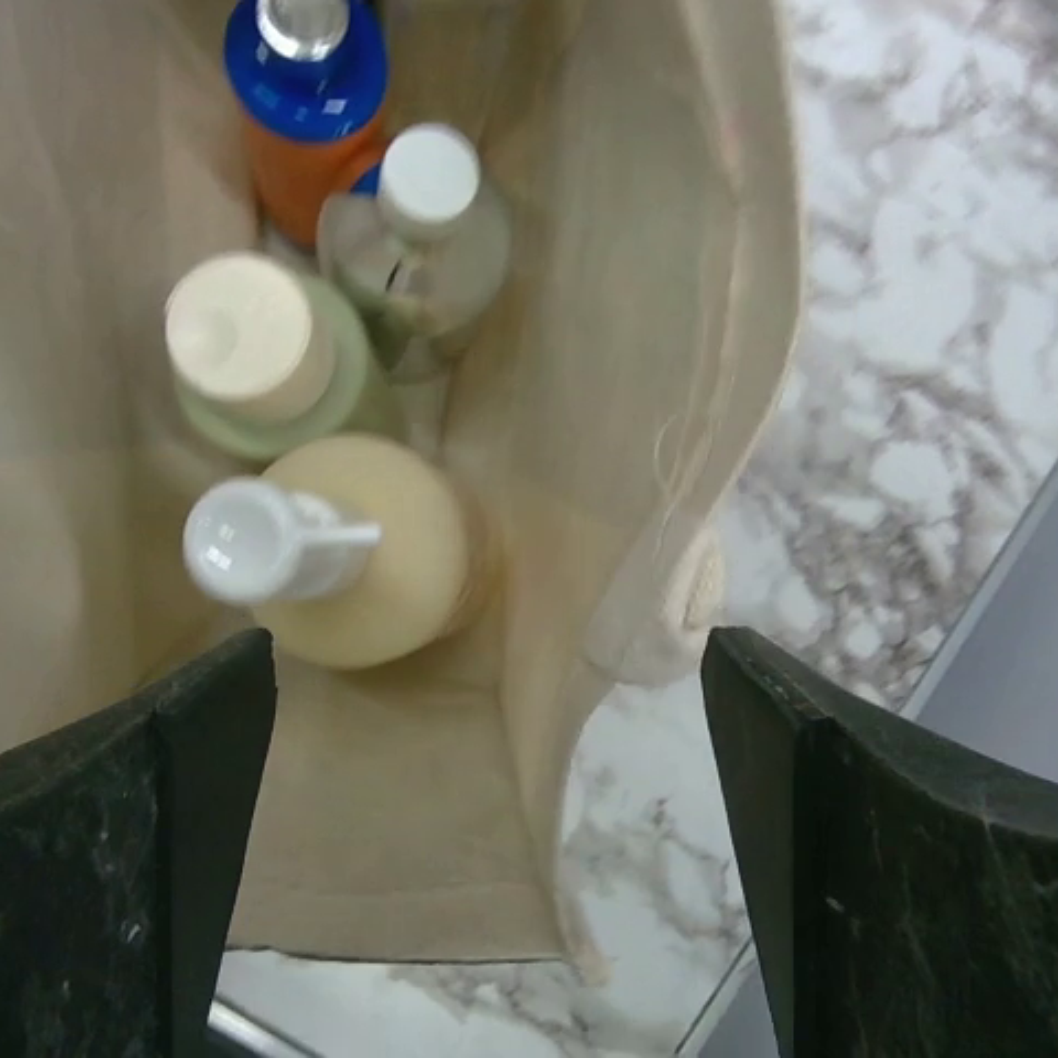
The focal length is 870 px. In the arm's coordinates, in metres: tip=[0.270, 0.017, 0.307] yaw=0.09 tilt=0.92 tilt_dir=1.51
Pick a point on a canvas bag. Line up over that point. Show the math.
Canvas bag: pixel (29, 155)
Going straight down, the gripper lands at: (421, 599)
Error right in the picture ≈ -0.119 m
Error up in the picture ≈ 0.138 m
Picture right, in the arm's axes = (cos(yaw), sin(yaw)) = (cos(0.09), sin(0.09)) = (0.996, 0.090)
Picture up, in the arm's axes = (-sin(yaw), cos(yaw)) = (-0.090, 0.996)
Move = error right × picture right + error up × picture up = -0.119 × (0.996, 0.090) + 0.138 × (-0.090, 0.996) = (-0.131, 0.127) m
Target = tip + move = (0.270, 0.017) + (-0.131, 0.127) = (0.139, 0.144) m
Length of the move = √((-0.131)² + 0.127²) = 0.182 m
Already lined up (within 0.02 m)? 0.182 ≥ 0.02, so no
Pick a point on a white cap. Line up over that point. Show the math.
White cap: pixel (245, 336)
Going straight down, the gripper lands at: (421, 599)
Error right in the picture ≈ -0.056 m
Error up in the picture ≈ 0.084 m
Picture right, in the arm's axes = (cos(yaw), sin(yaw)) = (cos(0.09), sin(0.09)) = (0.996, 0.090)
Picture up, in the arm's axes = (-sin(yaw), cos(yaw)) = (-0.090, 0.996)
Move = error right × picture right + error up × picture up = -0.056 × (0.996, 0.090) + 0.084 × (-0.090, 0.996) = (-0.063, 0.079) m
Target = tip + move = (0.270, 0.017) + (-0.063, 0.079) = (0.207, 0.096) m
Length of the move = √((-0.063)² + 0.079²) = 0.101 m
Already lined up (within 0.02 m)? 0.101 ≥ 0.02, so no
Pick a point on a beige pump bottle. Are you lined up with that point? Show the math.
Beige pump bottle: pixel (386, 585)
Going straight down, the gripper lands at: (421, 599)
Error right in the picture ≈ -0.012 m
Error up in the picture ≈ 0.005 m
Picture right, in the arm's axes = (cos(yaw), sin(yaw)) = (cos(0.09), sin(0.09)) = (0.996, 0.090)
Picture up, in the arm's axes = (-sin(yaw), cos(yaw)) = (-0.090, 0.996)
Move = error right × picture right + error up × picture up = -0.012 × (0.996, 0.090) + 0.005 × (-0.090, 0.996) = (-0.012, 0.004) m
Target = tip + move = (0.270, 0.017) + (-0.012, 0.004) = (0.258, 0.021) m
Length of the move = √((-0.012)² + 0.004²) = 0.013 m
Lined up (within 0.02 m)? 0.013 < 0.02, so yes
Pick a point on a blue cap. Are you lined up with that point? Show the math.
Blue cap: pixel (322, 100)
Going straight down, the gripper lands at: (421, 599)
Error right in the picture ≈ -0.032 m
Error up in the picture ≈ 0.168 m
Picture right, in the arm's axes = (cos(yaw), sin(yaw)) = (cos(0.09), sin(0.09)) = (0.996, 0.090)
Picture up, in the arm's axes = (-sin(yaw), cos(yaw)) = (-0.090, 0.996)
Move = error right × picture right + error up × picture up = -0.032 × (0.996, 0.090) + 0.168 × (-0.090, 0.996) = (-0.047, 0.164) m
Target = tip + move = (0.270, 0.017) + (-0.047, 0.164) = (0.223, 0.181) m
Length of the move = √((-0.047)² + 0.164²) = 0.171 m
Lined up (within 0.02 m)? 0.171 ≥ 0.02, so no
